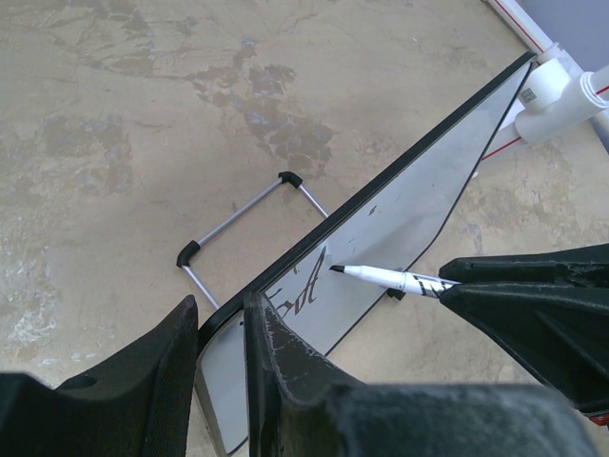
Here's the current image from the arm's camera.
Input: Hooking the marker at pixel (412,283) and towing it rightward across the picture would take it which way, toward the centre or away from the centre?
Output: away from the centre
Input: Of the thin metal leg at pixel (210,297) and the marker at pixel (412,283), how many sit further right in the photo than the marker at pixel (412,283): none or one?
Output: none
Input: Sorting objects by depth in ascending order, with depth measured from the camera, which comes last, the marker at pixel (412,283) or the thin metal leg at pixel (210,297)?
Output: the thin metal leg
Input: Pulled directly away from the camera, would the marker at pixel (412,283) lead the way ahead of the thin metal leg at pixel (210,297)?
Output: no
